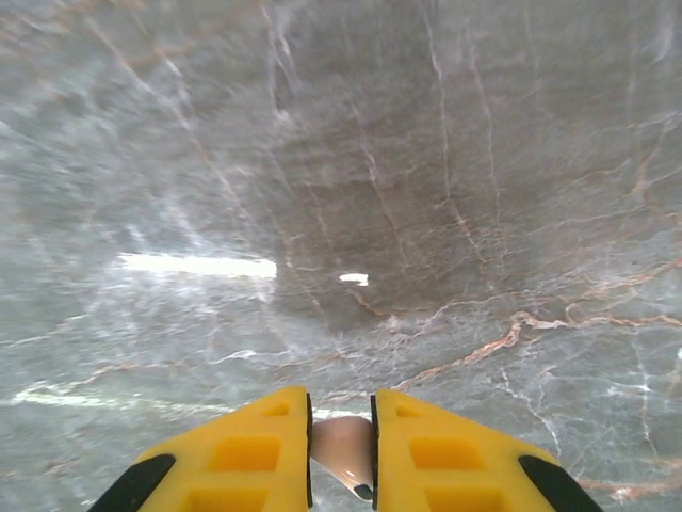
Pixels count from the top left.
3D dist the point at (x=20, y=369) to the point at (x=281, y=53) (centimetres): 12.1
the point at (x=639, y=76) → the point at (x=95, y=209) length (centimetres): 12.6
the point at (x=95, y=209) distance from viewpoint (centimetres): 10.2
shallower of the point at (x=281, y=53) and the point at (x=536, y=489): point at (x=536, y=489)
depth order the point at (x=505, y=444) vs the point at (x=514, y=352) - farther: point at (x=514, y=352)
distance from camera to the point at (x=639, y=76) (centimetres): 8.5
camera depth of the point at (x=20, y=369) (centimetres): 12.5
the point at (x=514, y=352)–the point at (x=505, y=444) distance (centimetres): 5.3
